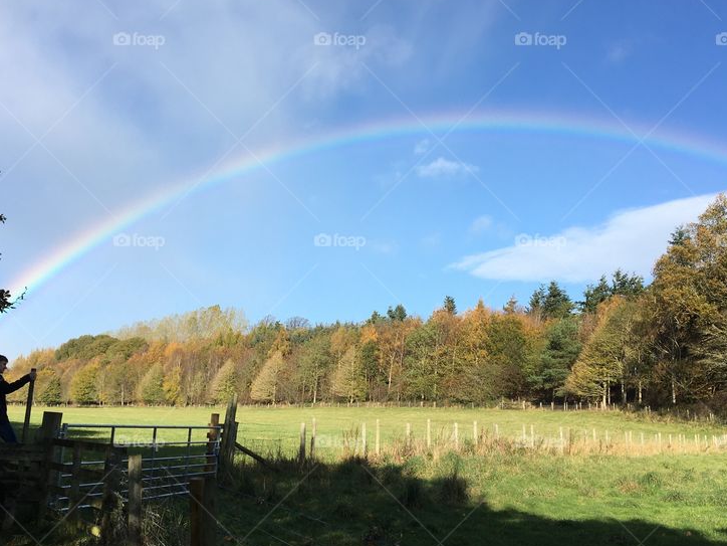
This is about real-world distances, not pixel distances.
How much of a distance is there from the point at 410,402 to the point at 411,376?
3646 mm

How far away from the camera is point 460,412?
59386 millimetres

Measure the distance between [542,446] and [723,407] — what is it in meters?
32.2

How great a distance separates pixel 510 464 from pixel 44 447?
1530cm

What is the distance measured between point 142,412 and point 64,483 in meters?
72.1

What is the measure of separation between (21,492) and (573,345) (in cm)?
6729

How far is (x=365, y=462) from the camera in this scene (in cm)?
1766

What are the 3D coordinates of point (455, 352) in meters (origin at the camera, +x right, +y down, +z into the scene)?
(12.17, 10.76, 76.34)

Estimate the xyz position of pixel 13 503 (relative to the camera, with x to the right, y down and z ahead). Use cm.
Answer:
(-517, 340, 779)

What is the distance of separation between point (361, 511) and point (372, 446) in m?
9.02

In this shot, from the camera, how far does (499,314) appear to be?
81347mm

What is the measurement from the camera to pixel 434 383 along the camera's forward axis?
74.9 meters

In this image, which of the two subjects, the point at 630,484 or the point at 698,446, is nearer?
the point at 630,484

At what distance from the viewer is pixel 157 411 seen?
76.7m

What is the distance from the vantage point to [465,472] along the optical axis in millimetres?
17491

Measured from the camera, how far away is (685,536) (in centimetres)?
1200

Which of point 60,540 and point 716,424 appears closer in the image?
point 60,540

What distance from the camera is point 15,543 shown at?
7065 millimetres

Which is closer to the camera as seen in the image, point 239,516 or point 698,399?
point 239,516

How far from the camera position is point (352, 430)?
2503cm

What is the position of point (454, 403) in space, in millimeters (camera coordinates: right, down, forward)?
(11364, 16618, 71629)

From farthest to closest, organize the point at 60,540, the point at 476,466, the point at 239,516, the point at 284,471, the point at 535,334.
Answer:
the point at 535,334
the point at 476,466
the point at 284,471
the point at 239,516
the point at 60,540

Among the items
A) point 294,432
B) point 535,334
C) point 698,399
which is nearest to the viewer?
point 294,432
